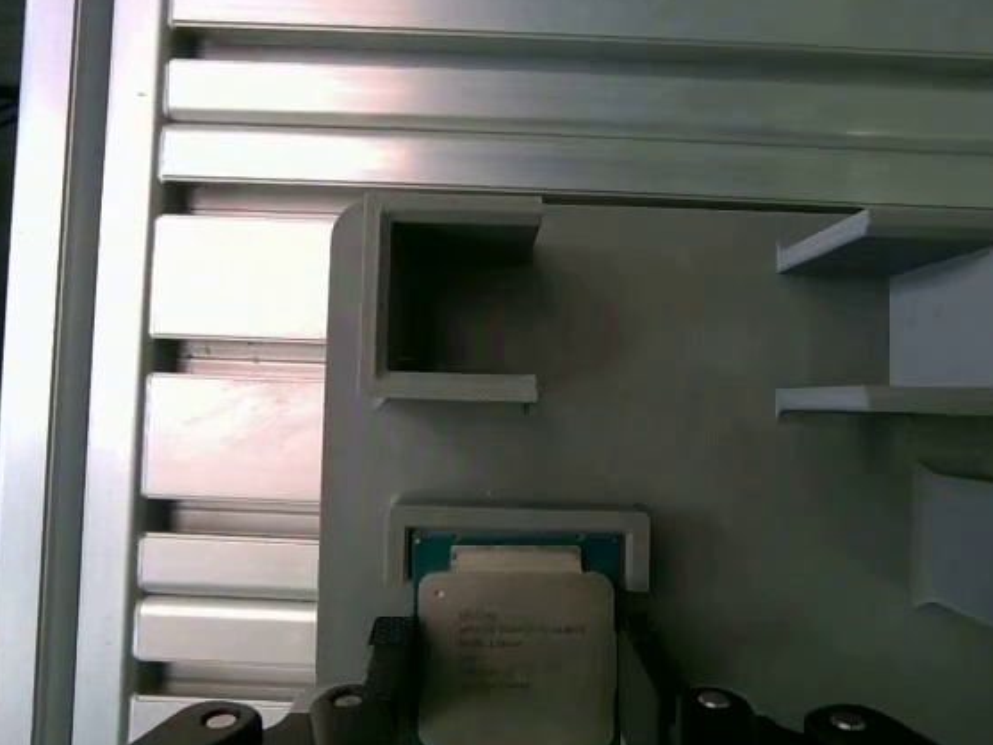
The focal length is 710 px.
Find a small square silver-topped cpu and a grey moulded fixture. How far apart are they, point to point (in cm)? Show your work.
Small square silver-topped cpu: at (517, 631), depth ≈ 15.2 cm
Grey moulded fixture: at (961, 270), depth ≈ 14.4 cm
Gap across the image ≈ 11.9 cm
Depth gap = 15.2 - 14.4 = 0.8 cm
Distance = sqrt(gap across the image^2 + depth gap^2) = sqrt(11.9^2 + 0.8^2) = 11.9 cm
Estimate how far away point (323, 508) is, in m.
0.17
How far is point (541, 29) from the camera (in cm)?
17.9
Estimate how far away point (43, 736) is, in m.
0.17
